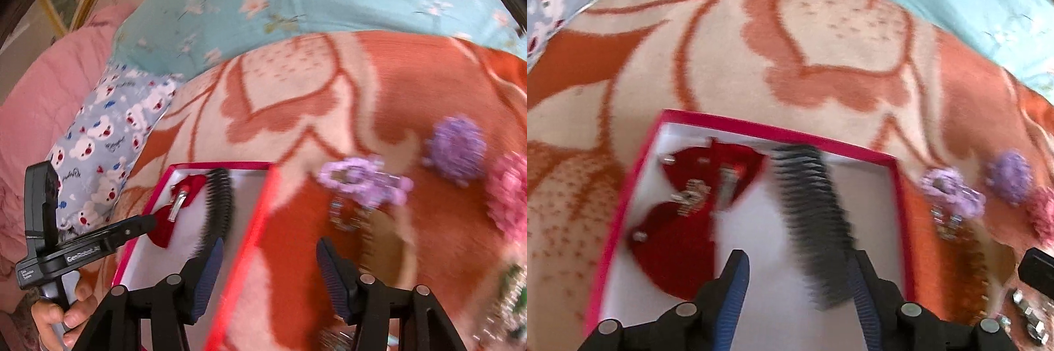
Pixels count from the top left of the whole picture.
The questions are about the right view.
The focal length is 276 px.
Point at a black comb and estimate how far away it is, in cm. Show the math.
Position in the image: (811, 225)
Opposite edges: (793, 144), (842, 304)
Size in pixels = sqrt((842 - 793)^2 + (304 - 144)^2) = 167 px
Physical size ≈ 13.0 cm
Distance = focal length * physical size / size in pixels = 276 * 13.0 / 167 = 21.5 cm
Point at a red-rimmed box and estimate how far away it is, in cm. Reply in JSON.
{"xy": [762, 129], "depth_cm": 21.9}
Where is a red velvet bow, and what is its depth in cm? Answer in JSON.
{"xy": [677, 237], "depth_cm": 16.2}
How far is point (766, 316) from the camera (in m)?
0.169
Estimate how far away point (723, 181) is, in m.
0.191
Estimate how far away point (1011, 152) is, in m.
0.298
